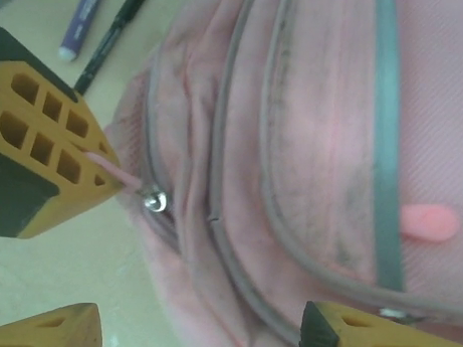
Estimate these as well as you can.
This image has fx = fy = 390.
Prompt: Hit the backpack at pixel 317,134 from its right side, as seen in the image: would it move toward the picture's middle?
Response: Yes.

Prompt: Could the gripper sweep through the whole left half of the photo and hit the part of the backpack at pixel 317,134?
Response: No.

